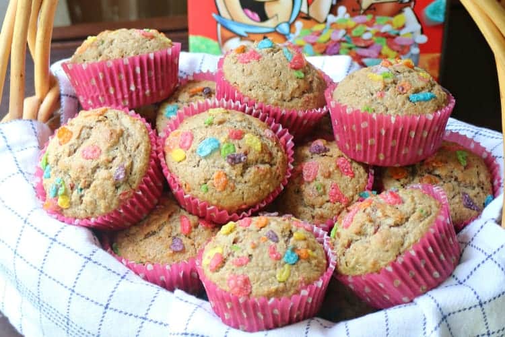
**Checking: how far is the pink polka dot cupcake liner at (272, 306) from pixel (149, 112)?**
20.0 cm

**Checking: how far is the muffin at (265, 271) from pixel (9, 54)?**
23.7 cm

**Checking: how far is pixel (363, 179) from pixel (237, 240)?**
10.9 cm

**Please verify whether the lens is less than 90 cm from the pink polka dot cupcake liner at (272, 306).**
yes

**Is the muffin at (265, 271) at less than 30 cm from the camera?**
no

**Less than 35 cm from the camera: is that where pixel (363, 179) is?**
no

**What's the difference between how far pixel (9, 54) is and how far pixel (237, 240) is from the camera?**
9.3 cm

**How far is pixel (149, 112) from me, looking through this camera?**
55.7 cm

